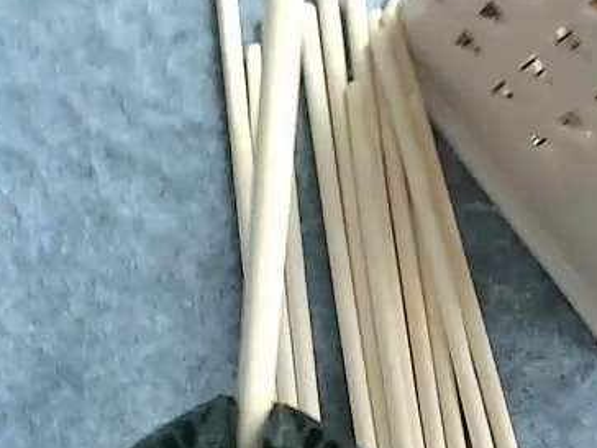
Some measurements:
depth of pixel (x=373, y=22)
~8.6 inches
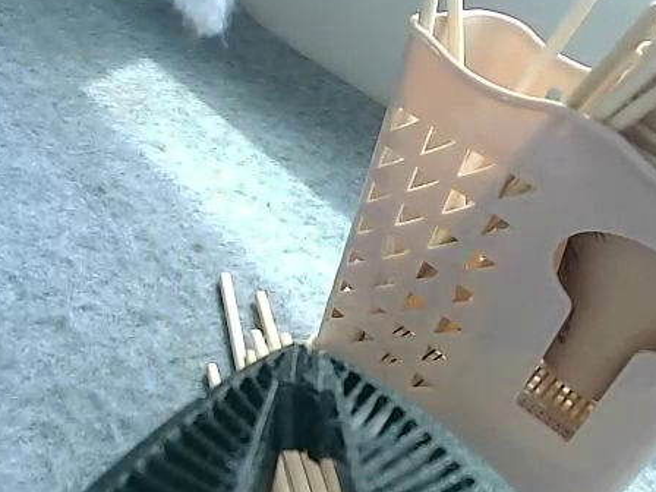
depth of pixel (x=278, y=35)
~26.4 inches
